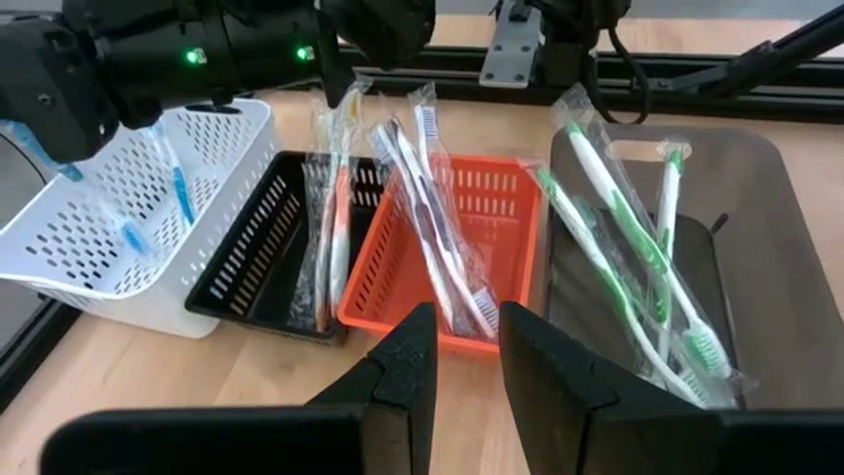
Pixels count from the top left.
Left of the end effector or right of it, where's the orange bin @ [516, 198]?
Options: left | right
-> right
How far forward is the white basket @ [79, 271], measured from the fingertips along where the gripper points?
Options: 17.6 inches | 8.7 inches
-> 8.7 inches
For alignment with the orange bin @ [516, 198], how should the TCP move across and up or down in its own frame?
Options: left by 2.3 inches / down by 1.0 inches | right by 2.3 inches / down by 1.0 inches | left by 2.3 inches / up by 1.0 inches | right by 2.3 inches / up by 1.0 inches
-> right by 2.3 inches / down by 1.0 inches
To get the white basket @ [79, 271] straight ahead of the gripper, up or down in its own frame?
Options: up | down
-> down
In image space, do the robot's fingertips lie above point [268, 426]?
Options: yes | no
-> yes
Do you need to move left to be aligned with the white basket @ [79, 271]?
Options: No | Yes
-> Yes
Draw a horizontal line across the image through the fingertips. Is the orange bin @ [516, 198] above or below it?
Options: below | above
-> above
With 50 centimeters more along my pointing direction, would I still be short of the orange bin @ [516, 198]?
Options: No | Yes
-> No
